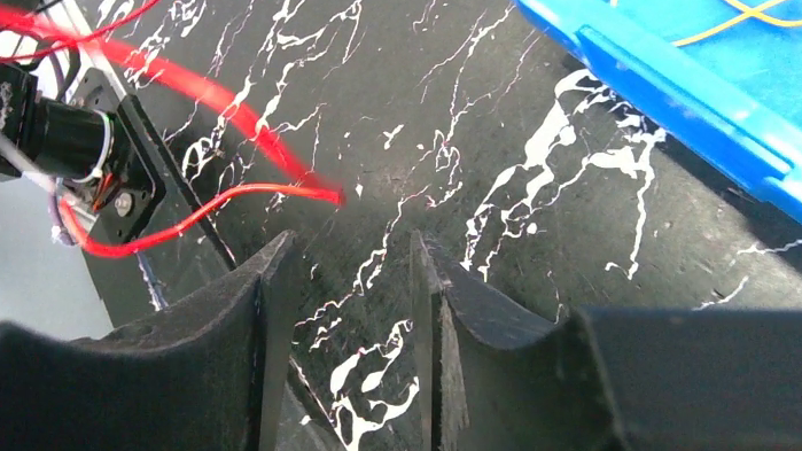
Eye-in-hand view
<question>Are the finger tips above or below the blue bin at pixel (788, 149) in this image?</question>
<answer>below</answer>
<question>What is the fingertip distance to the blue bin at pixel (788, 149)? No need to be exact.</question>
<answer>12 cm</answer>
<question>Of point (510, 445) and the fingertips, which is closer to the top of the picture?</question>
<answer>the fingertips</answer>
